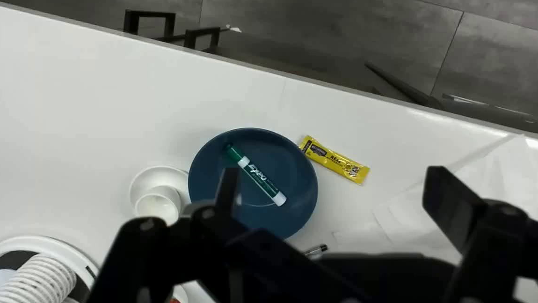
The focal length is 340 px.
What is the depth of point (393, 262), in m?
0.095
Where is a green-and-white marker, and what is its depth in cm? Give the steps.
Location: (258, 176)
Opposite edges: (228, 146), (284, 203)
Span in the image = sqrt((284 - 228)**2 + (203 - 146)**2) = 80 px
Real span ~ 12.2 cm
Depth = focal length * real span / span in the image = 340 * 12.2 / 80 = 51.9 cm
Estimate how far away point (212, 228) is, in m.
0.108
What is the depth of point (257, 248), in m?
0.090
